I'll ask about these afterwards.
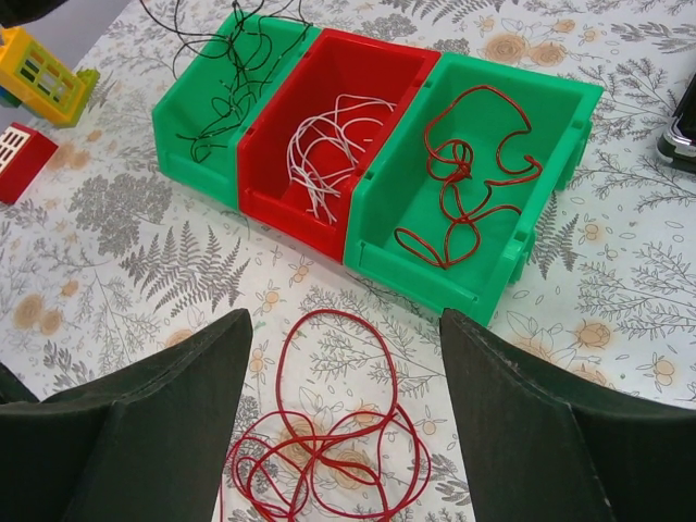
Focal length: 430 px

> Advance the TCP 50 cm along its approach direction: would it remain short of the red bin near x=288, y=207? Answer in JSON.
{"value": false}
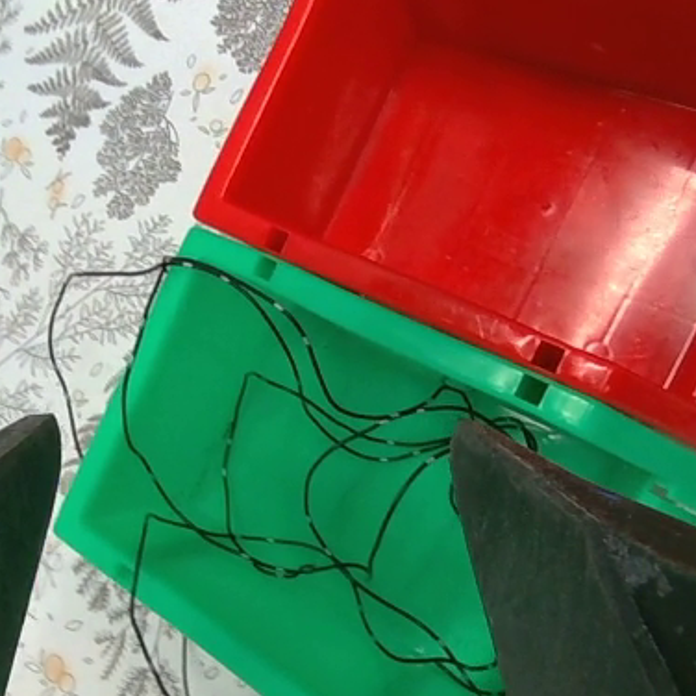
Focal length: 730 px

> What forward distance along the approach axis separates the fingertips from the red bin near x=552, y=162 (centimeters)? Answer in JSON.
{"value_cm": 14.4}
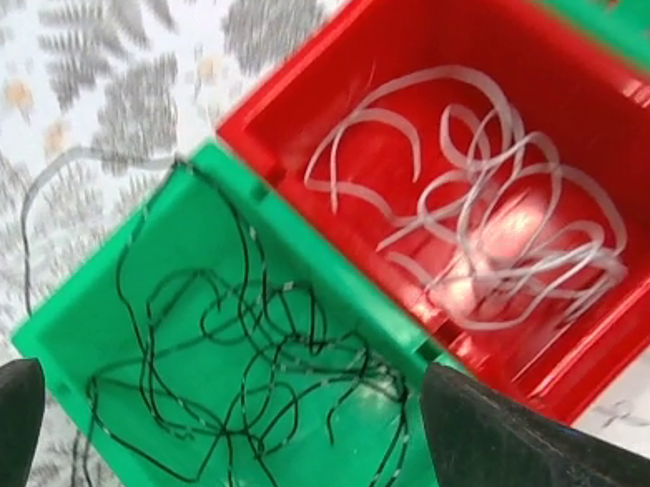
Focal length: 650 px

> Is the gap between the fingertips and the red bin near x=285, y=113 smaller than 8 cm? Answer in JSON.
{"value": false}
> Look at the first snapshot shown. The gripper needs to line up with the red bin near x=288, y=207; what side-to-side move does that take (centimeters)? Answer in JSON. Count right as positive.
{"right_cm": -5.0}
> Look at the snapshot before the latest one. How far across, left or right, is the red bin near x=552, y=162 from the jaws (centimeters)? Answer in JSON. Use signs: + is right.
{"right_cm": 10.9}
